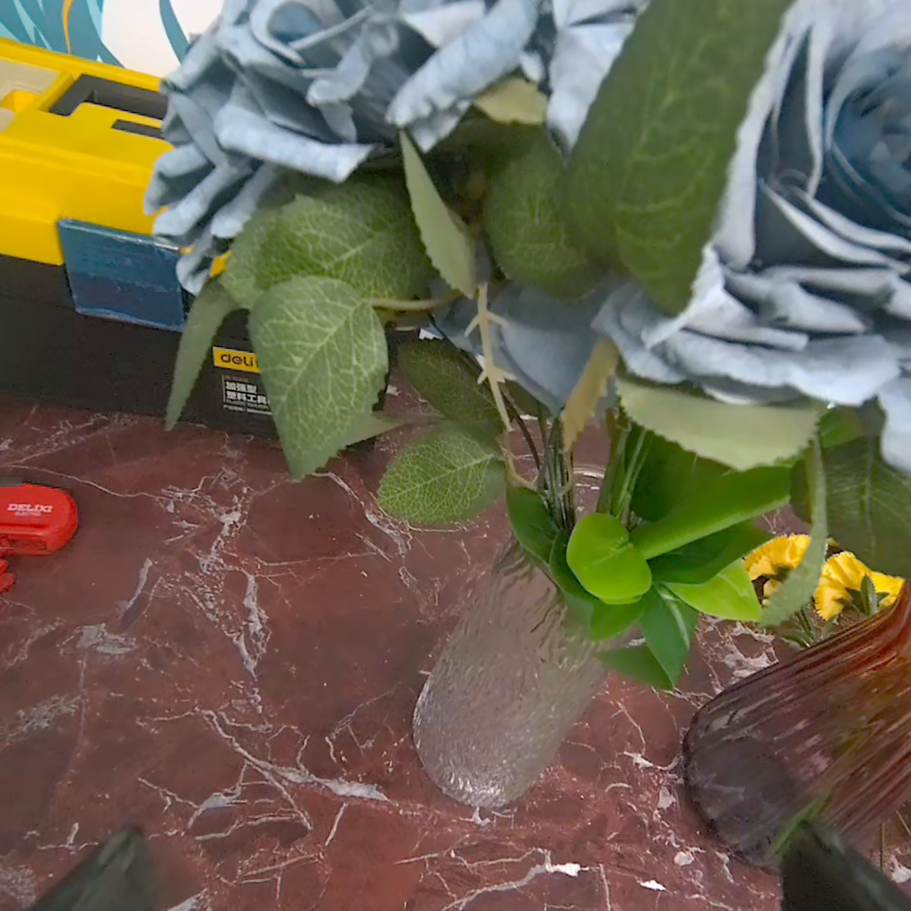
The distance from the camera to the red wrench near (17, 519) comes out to 38.8 centimetres.
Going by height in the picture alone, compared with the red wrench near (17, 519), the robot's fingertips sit lower.
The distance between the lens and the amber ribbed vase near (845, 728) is 32.1 centimetres.
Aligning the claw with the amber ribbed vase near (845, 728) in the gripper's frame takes 19.0 centimetres to the right and 15.8 centimetres down.
